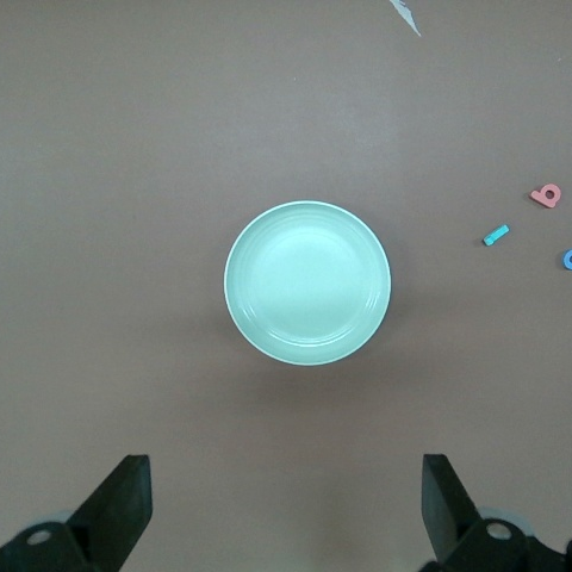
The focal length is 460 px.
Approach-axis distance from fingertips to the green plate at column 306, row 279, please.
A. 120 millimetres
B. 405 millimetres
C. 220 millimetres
B.
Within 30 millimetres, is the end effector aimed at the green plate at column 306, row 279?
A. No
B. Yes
A.
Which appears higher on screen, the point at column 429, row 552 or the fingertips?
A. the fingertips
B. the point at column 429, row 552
A.
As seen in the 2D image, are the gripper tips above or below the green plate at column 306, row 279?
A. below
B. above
A.
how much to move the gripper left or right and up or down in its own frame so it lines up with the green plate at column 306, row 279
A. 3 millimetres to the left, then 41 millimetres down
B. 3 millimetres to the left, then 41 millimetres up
B.
